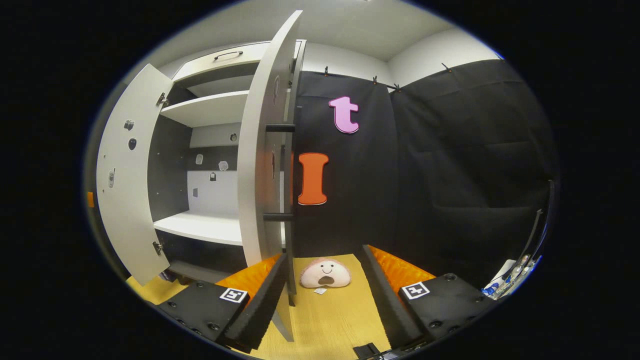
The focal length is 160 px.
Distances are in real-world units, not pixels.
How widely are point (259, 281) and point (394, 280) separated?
93 mm

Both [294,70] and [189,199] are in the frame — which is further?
[189,199]

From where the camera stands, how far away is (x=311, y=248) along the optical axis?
2.908ft

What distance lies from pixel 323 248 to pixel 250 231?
2.887 feet

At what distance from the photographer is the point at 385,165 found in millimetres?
949

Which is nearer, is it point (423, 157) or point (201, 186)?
point (201, 186)

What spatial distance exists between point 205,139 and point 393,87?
4.400 feet

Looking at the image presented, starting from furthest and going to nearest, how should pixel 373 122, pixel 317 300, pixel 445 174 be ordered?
pixel 373 122 > pixel 445 174 > pixel 317 300

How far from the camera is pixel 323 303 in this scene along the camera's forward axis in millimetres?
478

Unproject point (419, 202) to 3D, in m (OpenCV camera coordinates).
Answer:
(0.610, 0.130, 0.846)

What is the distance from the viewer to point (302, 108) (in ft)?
2.838

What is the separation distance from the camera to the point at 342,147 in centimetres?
91.0

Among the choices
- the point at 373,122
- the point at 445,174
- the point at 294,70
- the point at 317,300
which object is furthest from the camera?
the point at 373,122

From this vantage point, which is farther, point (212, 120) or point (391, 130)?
point (391, 130)

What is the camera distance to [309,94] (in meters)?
0.872

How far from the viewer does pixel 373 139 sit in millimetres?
939

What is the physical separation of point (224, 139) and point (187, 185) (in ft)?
1.009

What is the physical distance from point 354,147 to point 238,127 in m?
0.651

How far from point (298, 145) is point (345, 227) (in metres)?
0.607

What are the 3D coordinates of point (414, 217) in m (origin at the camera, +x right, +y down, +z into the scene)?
(0.596, 0.244, 0.864)

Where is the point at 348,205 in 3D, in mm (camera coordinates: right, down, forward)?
(163, 147, 919)

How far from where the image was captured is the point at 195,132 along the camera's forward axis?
0.561 m

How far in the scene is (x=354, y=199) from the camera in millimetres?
925
